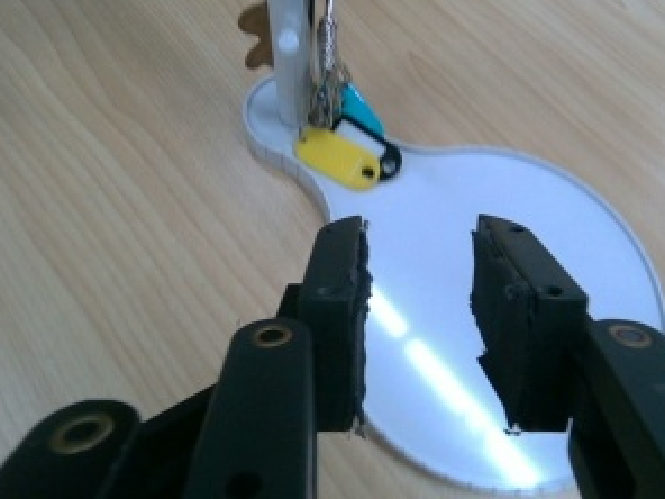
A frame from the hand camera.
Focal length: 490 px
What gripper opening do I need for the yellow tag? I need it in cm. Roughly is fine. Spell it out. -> Two centimetres
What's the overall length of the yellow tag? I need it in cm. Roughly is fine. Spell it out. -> Five centimetres
